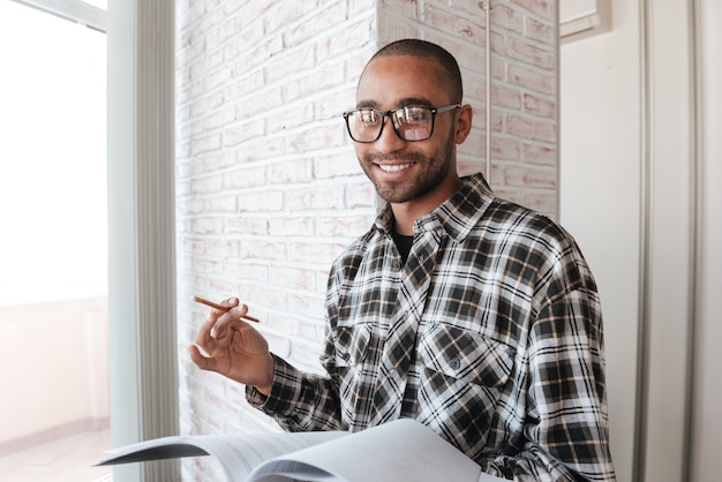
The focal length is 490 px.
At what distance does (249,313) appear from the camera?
164cm

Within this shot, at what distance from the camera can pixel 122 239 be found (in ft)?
5.98

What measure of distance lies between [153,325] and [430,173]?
1450 mm

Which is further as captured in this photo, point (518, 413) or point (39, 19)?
point (39, 19)

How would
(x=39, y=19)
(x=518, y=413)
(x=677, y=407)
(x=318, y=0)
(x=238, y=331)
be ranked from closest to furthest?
(x=518, y=413) < (x=238, y=331) < (x=318, y=0) < (x=39, y=19) < (x=677, y=407)

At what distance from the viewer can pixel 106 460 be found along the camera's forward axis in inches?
22.8

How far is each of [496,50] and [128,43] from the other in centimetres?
131

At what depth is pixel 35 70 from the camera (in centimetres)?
156

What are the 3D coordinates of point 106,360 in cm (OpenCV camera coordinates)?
(-95, 44, 182)

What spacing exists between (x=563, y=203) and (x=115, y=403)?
79.5 inches

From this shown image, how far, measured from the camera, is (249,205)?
1646 millimetres

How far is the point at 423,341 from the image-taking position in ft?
2.53

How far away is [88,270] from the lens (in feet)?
5.78

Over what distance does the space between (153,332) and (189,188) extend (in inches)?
23.5

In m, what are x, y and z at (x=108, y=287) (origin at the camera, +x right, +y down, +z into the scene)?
(-0.94, 0.17, 1.82)

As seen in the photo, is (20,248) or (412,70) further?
(20,248)

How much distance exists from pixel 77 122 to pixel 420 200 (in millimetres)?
1438

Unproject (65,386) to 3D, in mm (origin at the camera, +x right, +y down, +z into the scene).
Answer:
(-999, 493, 1652)

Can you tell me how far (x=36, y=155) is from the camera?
157cm

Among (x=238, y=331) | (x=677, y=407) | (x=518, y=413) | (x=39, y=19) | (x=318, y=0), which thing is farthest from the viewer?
(x=677, y=407)

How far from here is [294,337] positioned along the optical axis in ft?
4.71

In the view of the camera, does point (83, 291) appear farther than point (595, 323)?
Yes

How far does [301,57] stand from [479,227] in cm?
83
